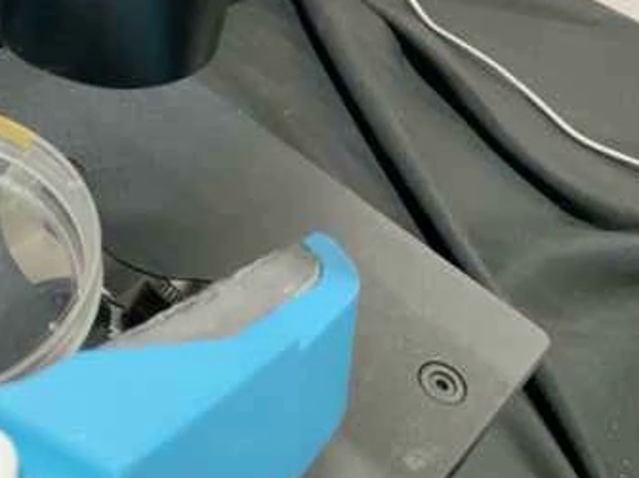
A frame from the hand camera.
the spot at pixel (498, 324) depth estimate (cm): 24.6
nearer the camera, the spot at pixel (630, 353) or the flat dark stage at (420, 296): flat dark stage at (420, 296)
